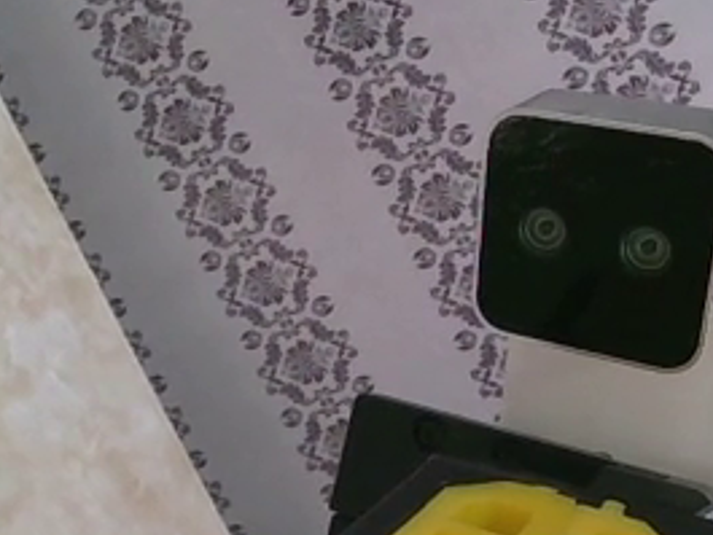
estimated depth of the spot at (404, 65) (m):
0.663
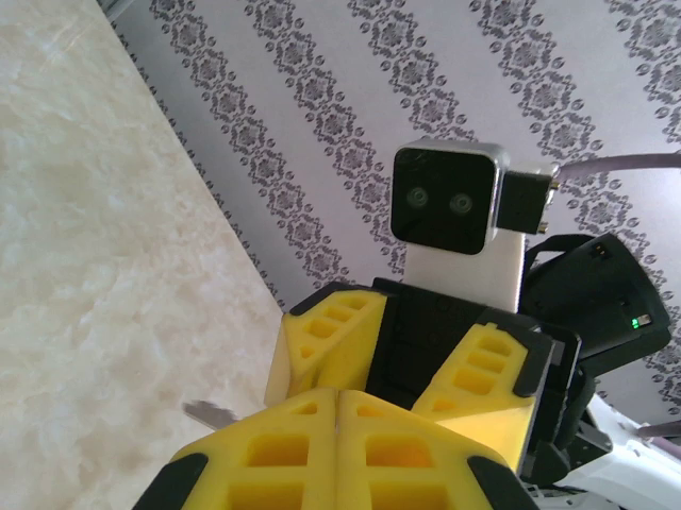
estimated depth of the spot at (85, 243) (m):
0.410
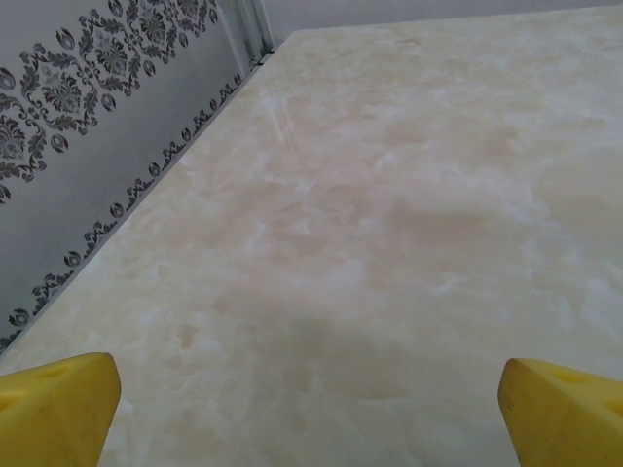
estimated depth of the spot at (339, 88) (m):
0.338
